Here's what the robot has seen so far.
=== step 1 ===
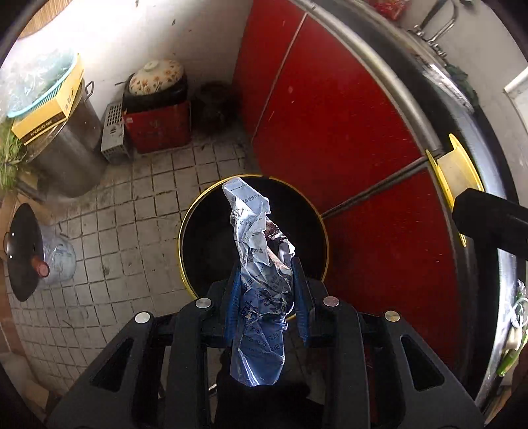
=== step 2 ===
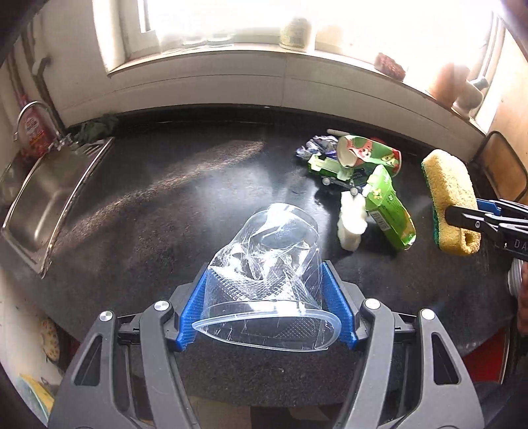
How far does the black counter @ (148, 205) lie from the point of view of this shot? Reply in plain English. In camera coordinates, the black counter @ (148, 205) has a depth of 30.0 centimetres.
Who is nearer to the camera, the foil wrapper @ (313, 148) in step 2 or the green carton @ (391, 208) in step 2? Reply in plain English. Weighing the foil wrapper @ (313, 148) in step 2 against the green carton @ (391, 208) in step 2 for camera distance, the nearer is the green carton.
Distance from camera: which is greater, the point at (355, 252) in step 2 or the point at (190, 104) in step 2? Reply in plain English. Depth comparison of the point at (355, 252) in step 2 and the point at (190, 104) in step 2: the farther is the point at (190, 104) in step 2.
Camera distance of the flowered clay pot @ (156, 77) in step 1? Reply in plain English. From the lens, the flowered clay pot @ (156, 77) in step 1 is about 51.8 centimetres away.
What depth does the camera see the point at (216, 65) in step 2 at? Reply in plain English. Along the camera's viewing axis, the point at (216, 65) in step 2 is 33.0 centimetres out.
